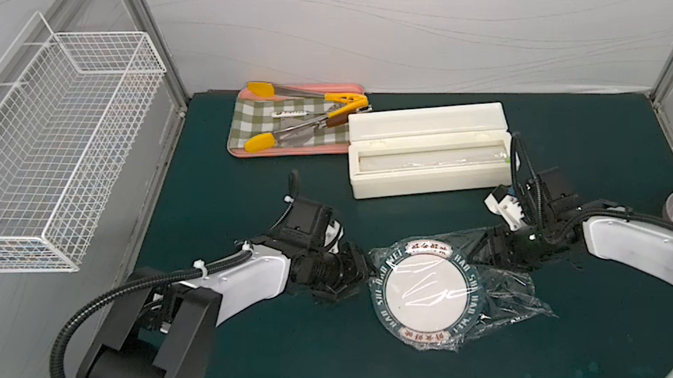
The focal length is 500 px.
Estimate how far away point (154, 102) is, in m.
0.778
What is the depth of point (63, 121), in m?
0.750
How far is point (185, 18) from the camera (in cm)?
107.3
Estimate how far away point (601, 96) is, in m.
1.252
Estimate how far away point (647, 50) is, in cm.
118.3
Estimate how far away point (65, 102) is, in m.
0.773
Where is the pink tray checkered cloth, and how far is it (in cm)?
(292, 121), 116.3 cm
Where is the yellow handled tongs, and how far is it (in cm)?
(338, 108), 116.4 cm
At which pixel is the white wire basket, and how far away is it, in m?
(16, 182), 0.680 m
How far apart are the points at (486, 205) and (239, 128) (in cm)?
59.6
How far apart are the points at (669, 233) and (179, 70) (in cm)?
107.1
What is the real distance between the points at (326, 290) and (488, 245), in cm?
27.3
